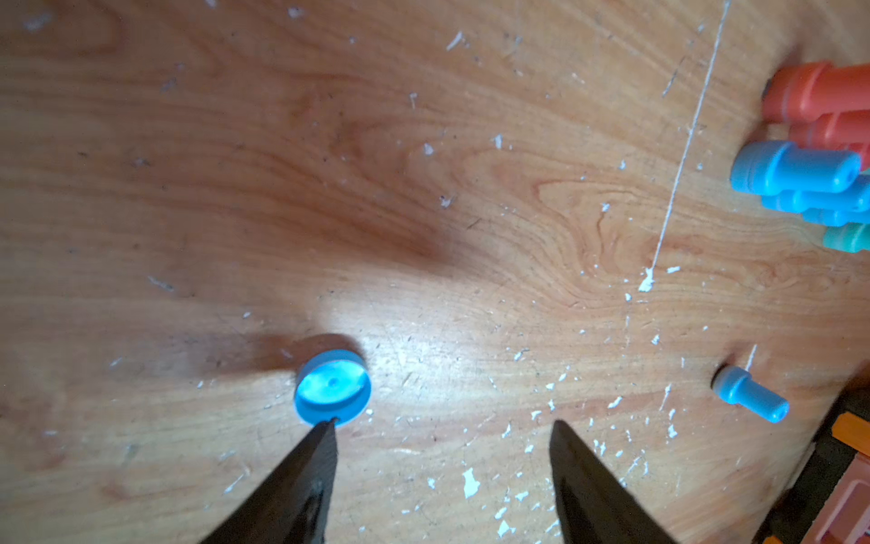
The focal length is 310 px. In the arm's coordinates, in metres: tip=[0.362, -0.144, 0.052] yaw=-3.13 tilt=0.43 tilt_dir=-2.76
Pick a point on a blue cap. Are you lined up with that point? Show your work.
Blue cap: at (333, 388)
Going straight down, the gripper lands at: (407, 369)
Offset right in the image ≈ -0.029 m
Offset up in the image ≈ 0.002 m
Image right, in the arm's axes = (cos(yaw), sin(yaw)) = (cos(-3.13), sin(-3.13)) = (-1.000, -0.012)
Image up, in the arm's axes = (-sin(yaw), cos(yaw)) = (0.012, -1.000)
Move = offset right × image right + offset up × image up = -0.029 × (-1.000, -0.012) + 0.002 × (0.012, -1.000) = (0.029, -0.002) m
New position = tip + move = (0.362, -0.144) + (0.029, -0.002) = (0.391, -0.146) m
Distance to move = √(0.029² + (-0.002)²) = 0.029 m
Lined up (within 0.02 m)? 0.029 ≥ 0.02, so no
